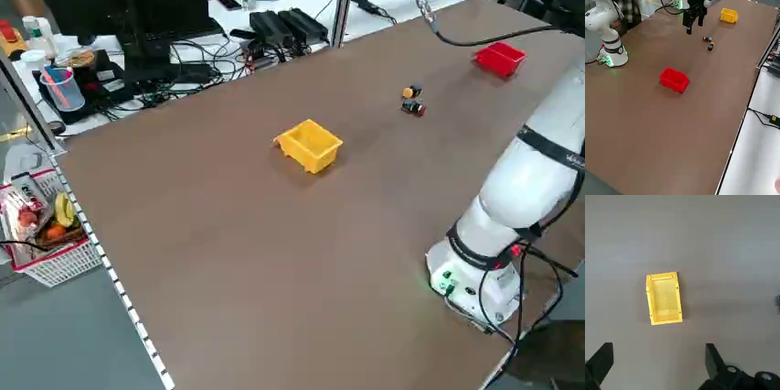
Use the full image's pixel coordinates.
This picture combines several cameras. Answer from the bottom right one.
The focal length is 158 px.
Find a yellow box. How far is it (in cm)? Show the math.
Position in the image: (664, 298)
Opposite edges: (660, 273), (666, 323)
Size in the image = √((666 - 660)² + (323 - 273)²) = 50 px
Physical size ≈ 18.6 cm
Depth = focal length · physical size / size in the image = 158 · 18.6 / 50 = 58.8 cm
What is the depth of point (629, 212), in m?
0.586
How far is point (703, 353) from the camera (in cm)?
67.4
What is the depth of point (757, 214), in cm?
58.2
